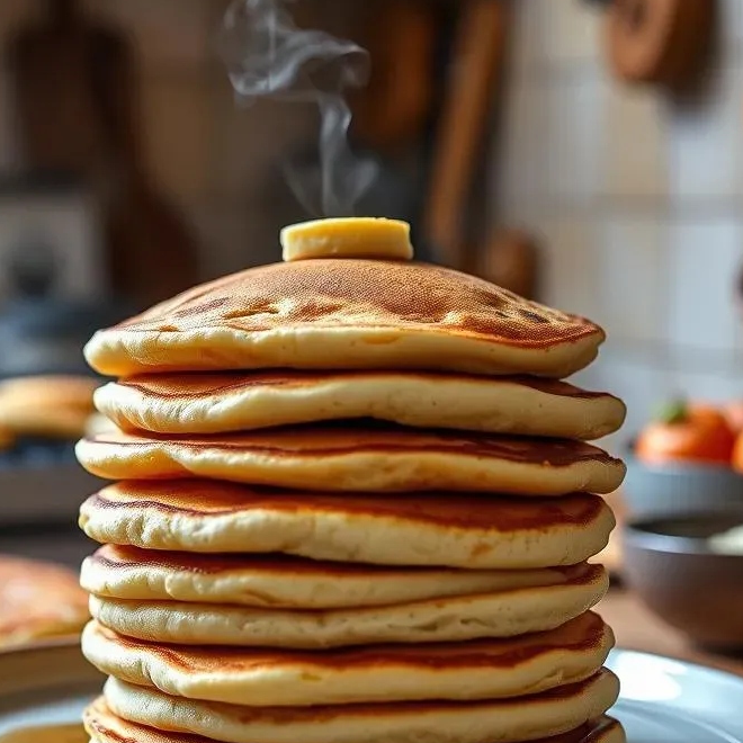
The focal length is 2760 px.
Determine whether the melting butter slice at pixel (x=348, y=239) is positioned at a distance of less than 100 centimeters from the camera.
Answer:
Yes
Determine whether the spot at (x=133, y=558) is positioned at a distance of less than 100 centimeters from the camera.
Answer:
Yes
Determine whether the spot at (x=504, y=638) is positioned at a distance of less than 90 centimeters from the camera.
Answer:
Yes
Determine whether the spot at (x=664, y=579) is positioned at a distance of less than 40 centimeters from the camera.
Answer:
No
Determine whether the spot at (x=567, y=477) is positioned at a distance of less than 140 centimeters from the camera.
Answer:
Yes
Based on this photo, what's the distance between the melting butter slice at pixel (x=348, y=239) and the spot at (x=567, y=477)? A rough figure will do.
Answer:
Roughly 8 centimeters
